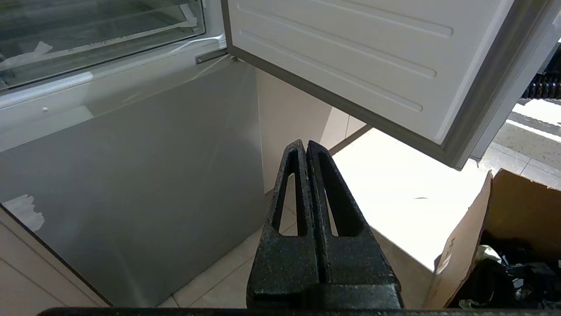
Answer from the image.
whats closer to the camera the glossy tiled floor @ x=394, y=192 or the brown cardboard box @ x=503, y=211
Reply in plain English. Out of the glossy tiled floor @ x=394, y=192 and the brown cardboard box @ x=503, y=211, closest to the camera is the brown cardboard box.
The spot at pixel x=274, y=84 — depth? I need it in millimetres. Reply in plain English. Seen from the camera, the spot at pixel x=274, y=84 lies at a depth of 903 mm.
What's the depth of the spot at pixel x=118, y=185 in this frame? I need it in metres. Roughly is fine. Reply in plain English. The estimated depth of the spot at pixel x=118, y=185 from the camera is 0.63 m.
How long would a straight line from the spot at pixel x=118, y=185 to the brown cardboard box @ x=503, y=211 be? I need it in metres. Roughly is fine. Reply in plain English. Going straight from the spot at pixel x=118, y=185 to the brown cardboard box @ x=503, y=211 covers 1.26 m.
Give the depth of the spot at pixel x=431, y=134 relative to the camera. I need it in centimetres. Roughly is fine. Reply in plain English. The camera is separated from the spot at pixel x=431, y=134 by 40 cm.
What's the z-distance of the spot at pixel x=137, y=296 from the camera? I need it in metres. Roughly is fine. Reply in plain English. The spot at pixel x=137, y=296 lies at roughly 0.87 m from the camera.
